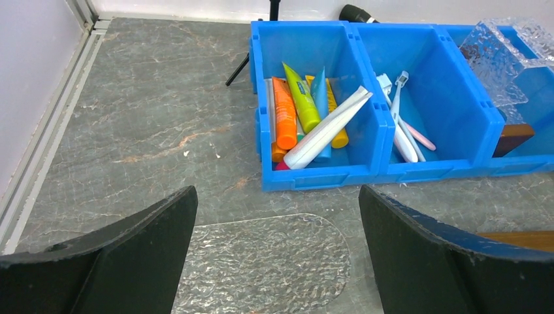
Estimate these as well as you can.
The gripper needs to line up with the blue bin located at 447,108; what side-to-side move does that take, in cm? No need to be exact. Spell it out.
Right by twenty-six centimetres.
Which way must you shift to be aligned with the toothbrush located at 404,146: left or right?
Right.
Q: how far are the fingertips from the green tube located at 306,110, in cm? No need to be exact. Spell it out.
Twenty-seven centimetres.
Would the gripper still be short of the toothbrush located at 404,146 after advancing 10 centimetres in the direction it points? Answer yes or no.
Yes.
